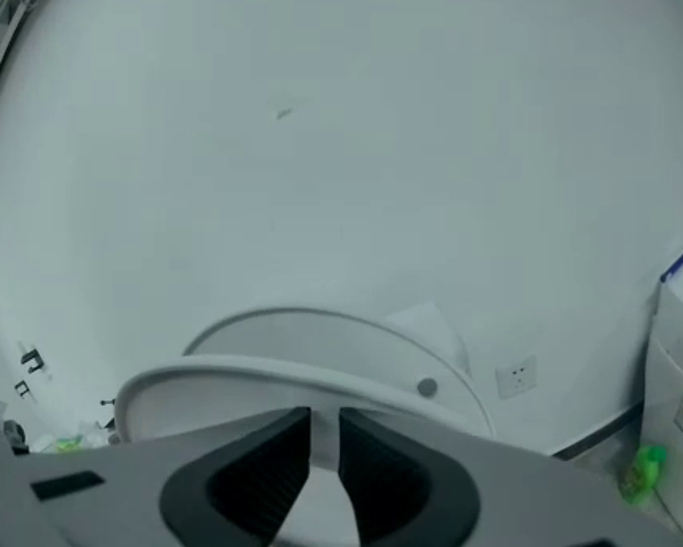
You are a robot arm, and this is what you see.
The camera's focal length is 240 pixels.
### Could you figure out which of the wall socket seen at (x=515, y=380) and the lid seen at (x=320, y=337) is farther away?
The wall socket

### Could you figure out which of the surface at (x=285, y=328) and the surface at (x=159, y=283) is farther away?
The surface at (x=159, y=283)

### Does the surface at (x=159, y=199) sit beyond the 0.2 m mark from the camera?
Yes

### Checking: how far is the surface at (x=477, y=336) from my camera right now?
Around 0.389 m

### If I drew a straight line from the lid seen at (x=320, y=337) to the wall socket seen at (x=515, y=380), how long would it be?
Around 0.463 m

### Compute the depth of the surface at (x=358, y=302) in camera coordinates.
Around 0.391 m

### At what distance from the camera does the surface at (x=221, y=113) appear?
Around 0.337 m

### Depth to the surface at (x=277, y=291), please.
Around 0.400 m

